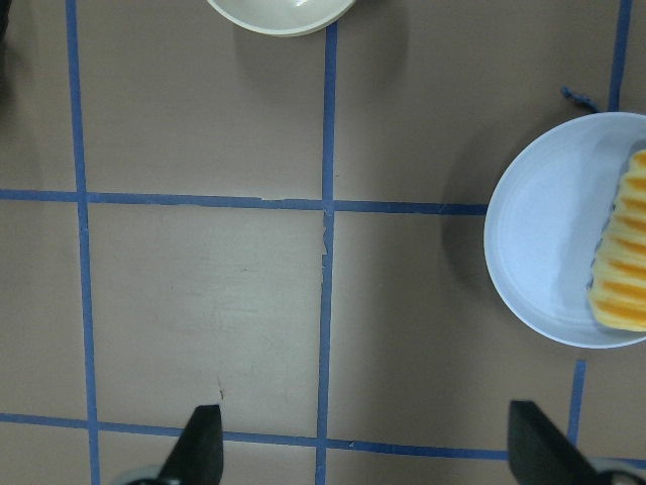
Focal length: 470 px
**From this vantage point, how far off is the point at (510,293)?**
417 mm

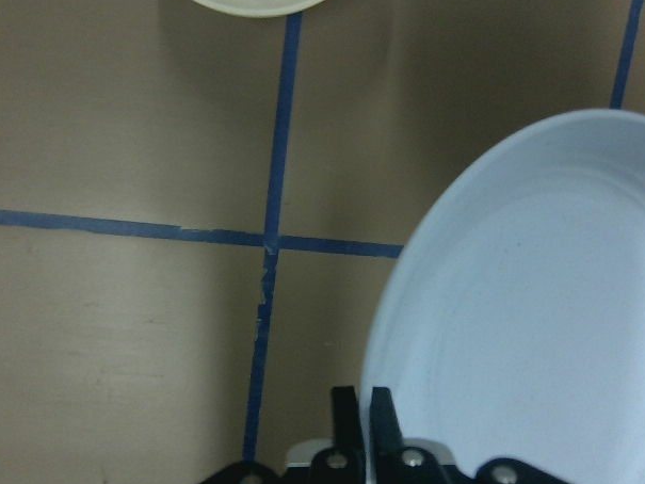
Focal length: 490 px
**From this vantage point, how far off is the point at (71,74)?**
333 mm

